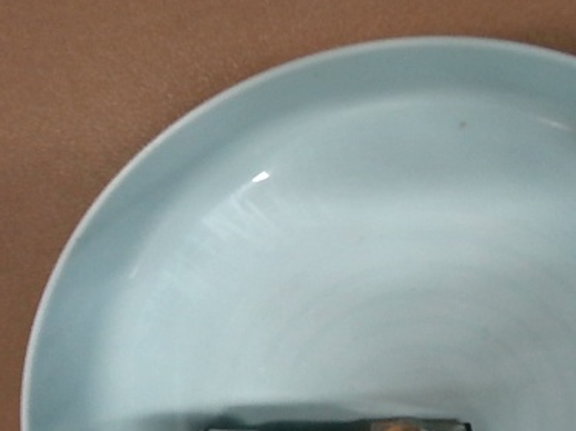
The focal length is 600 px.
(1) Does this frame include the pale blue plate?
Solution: Yes.
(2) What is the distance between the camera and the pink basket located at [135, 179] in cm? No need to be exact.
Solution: Can't see any pink basket.
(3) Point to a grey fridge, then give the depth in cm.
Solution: Not visible.
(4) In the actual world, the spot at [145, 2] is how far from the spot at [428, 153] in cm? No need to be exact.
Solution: 7 cm.
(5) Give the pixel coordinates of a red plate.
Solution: Red plate not visible.
